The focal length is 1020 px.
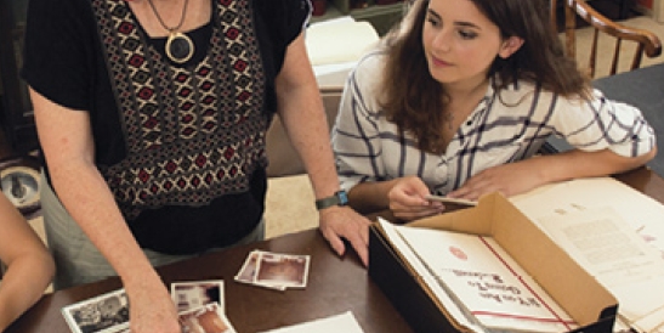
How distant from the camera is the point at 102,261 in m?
1.93

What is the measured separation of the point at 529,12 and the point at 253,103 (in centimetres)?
60

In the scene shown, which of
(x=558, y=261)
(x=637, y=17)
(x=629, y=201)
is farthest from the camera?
(x=637, y=17)

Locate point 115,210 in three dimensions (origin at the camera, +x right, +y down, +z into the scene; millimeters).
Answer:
(-371, 76, 1729)

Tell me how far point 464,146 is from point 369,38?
1.46m

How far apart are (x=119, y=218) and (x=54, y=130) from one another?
19 cm

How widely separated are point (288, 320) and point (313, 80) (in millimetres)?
495

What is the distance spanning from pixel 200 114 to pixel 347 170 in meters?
0.48

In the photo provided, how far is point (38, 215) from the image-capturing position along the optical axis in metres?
3.57

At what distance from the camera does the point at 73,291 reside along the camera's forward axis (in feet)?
5.79

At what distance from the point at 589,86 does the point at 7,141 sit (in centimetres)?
258

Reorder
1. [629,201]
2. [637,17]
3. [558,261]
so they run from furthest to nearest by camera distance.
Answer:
[637,17] → [629,201] → [558,261]

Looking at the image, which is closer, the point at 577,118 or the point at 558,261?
the point at 558,261

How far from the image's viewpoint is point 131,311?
164cm

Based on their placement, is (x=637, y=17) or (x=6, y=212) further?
(x=637, y=17)

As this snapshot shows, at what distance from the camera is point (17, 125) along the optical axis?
3.91m

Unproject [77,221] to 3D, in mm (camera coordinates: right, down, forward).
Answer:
(-444, 96, 1747)

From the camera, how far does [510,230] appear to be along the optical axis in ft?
5.94

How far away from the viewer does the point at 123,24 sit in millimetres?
1681

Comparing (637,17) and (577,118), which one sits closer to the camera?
(577,118)

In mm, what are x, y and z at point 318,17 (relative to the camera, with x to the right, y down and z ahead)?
(-63, -663, 4571)

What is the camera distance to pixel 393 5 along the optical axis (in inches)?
181

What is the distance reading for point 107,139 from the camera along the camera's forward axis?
178cm
